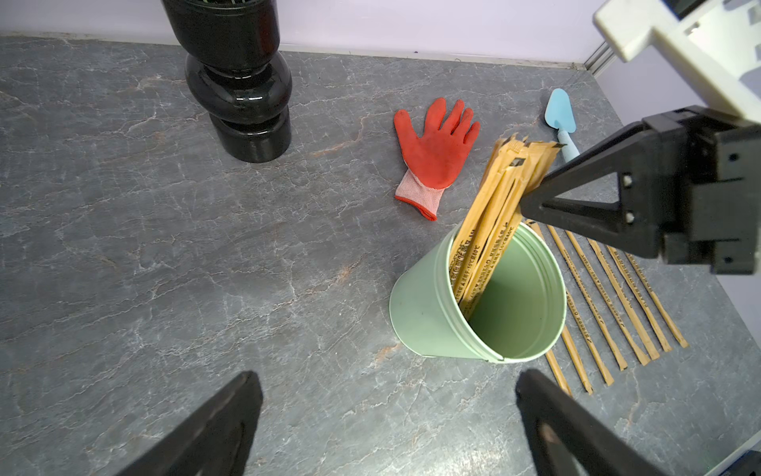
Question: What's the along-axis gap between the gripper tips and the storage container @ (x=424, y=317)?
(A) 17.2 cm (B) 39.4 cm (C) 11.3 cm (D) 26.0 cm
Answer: C

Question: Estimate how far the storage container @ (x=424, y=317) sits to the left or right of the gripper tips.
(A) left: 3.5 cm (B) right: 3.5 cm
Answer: B

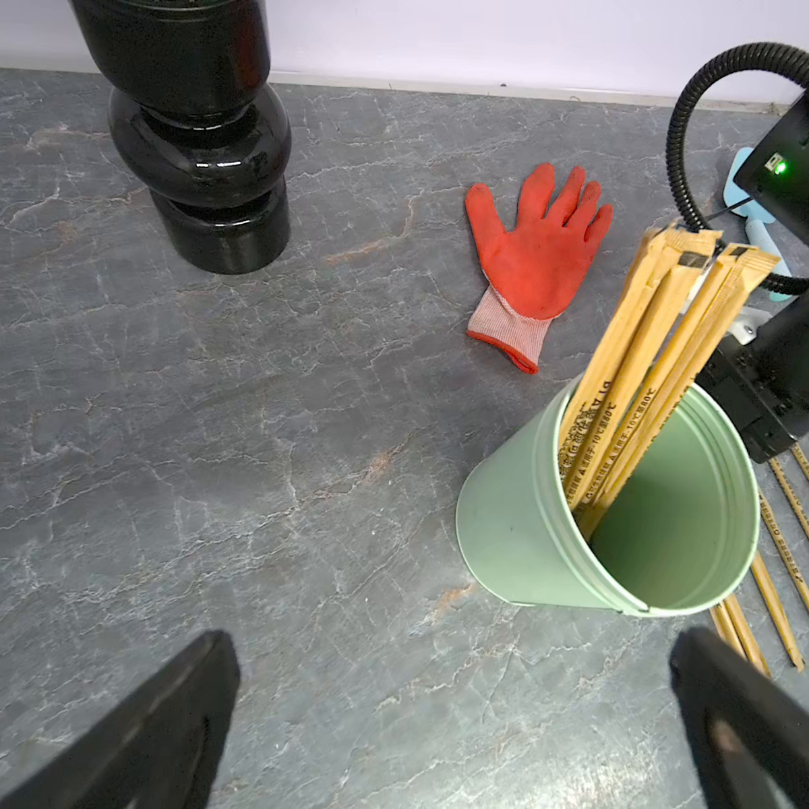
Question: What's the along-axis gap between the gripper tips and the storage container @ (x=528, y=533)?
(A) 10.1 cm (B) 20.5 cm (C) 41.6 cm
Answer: A

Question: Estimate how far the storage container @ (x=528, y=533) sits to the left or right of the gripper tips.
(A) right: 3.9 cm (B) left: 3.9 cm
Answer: A

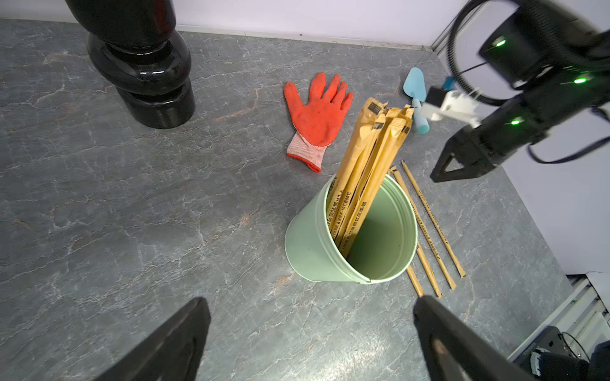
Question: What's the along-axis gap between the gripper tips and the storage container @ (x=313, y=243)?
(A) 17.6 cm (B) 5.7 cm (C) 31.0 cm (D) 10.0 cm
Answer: D

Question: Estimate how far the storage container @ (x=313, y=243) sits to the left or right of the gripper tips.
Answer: right: 0.6 cm

